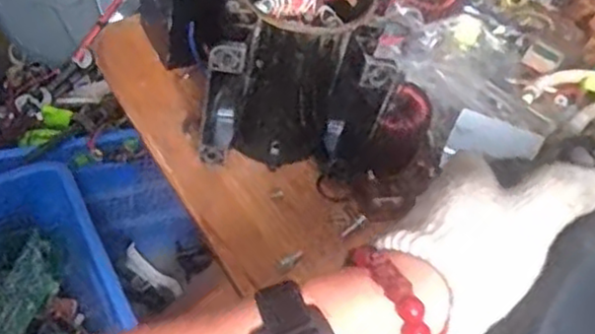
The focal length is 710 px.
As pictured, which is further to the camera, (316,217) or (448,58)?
(448,58)

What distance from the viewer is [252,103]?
1.740 ft

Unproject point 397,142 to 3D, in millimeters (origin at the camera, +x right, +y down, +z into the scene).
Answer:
(72, -19, 552)

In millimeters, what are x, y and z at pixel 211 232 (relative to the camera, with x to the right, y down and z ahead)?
(-66, 50, 538)

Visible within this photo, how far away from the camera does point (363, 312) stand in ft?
1.106

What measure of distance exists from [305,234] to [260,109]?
3.93 inches

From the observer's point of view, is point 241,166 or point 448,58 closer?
point 241,166

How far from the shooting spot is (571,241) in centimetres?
36.9

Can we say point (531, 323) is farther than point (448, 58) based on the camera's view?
No

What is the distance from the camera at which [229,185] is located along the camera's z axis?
21.89 inches

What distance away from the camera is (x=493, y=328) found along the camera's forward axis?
361mm

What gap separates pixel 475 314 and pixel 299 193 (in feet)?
0.738

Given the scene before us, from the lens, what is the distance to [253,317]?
33.6cm

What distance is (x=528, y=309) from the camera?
35.8 centimetres

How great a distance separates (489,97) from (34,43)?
1.065 metres

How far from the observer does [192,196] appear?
548 mm

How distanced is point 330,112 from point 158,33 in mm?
170

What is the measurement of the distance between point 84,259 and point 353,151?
0.620 m

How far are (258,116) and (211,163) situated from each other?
0.053 m

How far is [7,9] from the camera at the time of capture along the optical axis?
1.325 metres

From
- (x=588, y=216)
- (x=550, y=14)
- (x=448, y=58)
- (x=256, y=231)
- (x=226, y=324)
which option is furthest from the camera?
(x=550, y=14)

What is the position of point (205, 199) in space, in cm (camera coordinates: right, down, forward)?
(-7.2, 2.5, 54.9)

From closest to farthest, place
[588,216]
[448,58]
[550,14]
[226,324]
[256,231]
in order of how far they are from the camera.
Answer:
[226,324] < [588,216] < [256,231] < [448,58] < [550,14]
